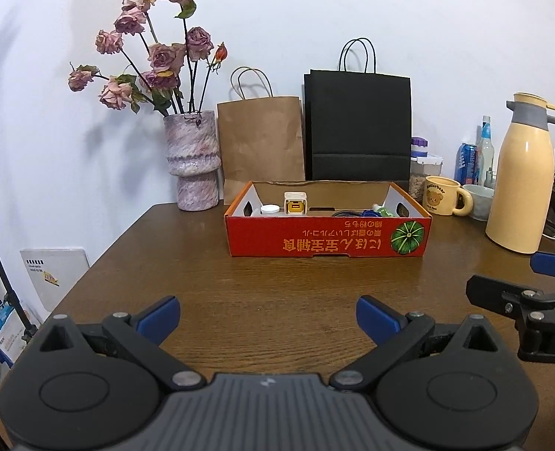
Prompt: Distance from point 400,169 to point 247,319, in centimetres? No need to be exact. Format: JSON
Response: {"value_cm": 53}

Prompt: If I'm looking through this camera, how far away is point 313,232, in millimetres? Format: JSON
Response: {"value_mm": 417}

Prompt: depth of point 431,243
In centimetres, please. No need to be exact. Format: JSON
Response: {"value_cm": 47}

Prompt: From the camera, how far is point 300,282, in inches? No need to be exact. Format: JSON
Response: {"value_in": 15}

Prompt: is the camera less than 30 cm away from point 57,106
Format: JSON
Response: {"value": false}

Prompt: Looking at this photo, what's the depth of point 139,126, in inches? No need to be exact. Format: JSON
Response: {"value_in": 27}

